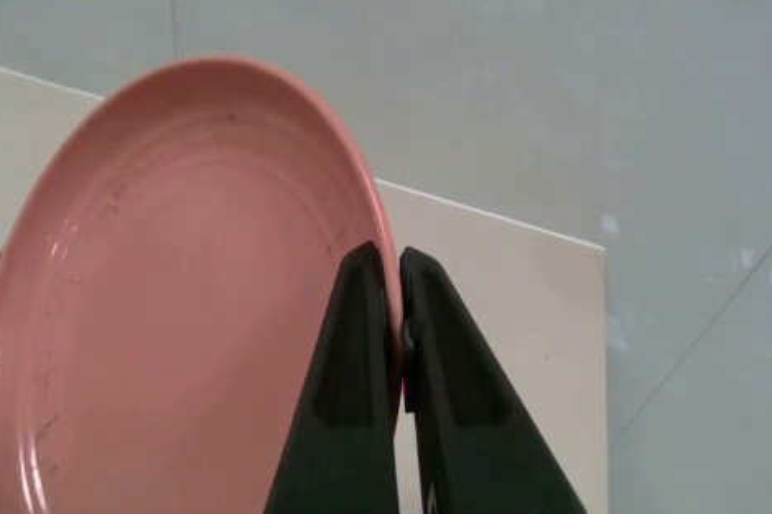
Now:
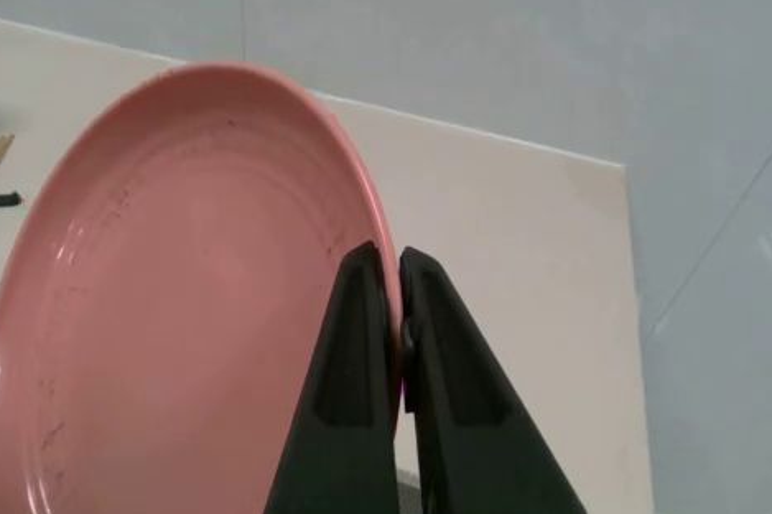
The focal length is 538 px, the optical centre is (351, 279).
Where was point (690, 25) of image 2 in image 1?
[684, 101]
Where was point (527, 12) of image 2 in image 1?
[493, 71]
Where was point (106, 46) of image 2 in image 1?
[26, 75]
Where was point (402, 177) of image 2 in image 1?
hidden
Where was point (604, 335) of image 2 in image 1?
hidden
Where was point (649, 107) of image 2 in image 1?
[633, 189]
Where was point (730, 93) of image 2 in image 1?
[728, 180]
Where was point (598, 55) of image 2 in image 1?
[575, 126]
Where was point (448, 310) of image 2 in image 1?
on the gripper
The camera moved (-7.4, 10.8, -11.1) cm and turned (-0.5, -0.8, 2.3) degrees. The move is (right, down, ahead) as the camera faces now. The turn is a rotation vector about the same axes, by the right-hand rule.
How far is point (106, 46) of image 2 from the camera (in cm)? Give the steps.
In image 1: (26, 75)
Lens distortion: small
Corrected for the turn = (26, 75) rotated by (0.5, 0.8, -2.3) degrees = (27, 84)
Parallax in x = 27 − 106 = -79 px
Pixels from centre = 27 − 351 = -324 px
Depth = (focal length × move right − pixels from centre × move ahead) / parallax = (538 × (-7.4) − (-324) × (-11.1)) / (-79) = (-3981.2 − 3596.4) / (-79) = -7577.6 / (-79) = 95.9 cm
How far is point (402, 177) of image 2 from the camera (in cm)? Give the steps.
In image 1: hidden, so can't triangulate
Depth ≈ 70.3 cm
